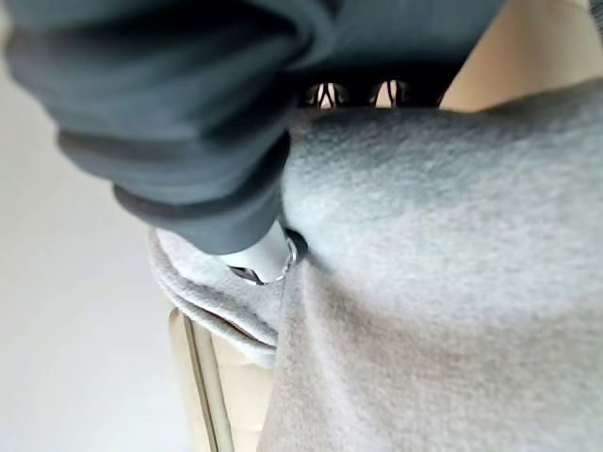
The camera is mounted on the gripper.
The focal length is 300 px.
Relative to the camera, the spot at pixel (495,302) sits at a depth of 92 mm.
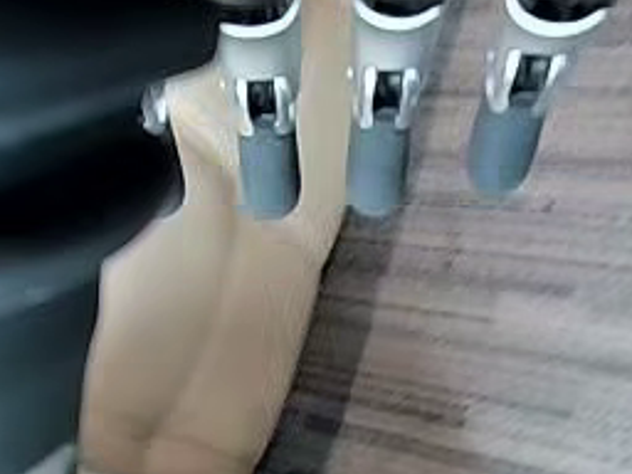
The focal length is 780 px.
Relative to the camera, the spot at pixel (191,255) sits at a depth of 494 mm.
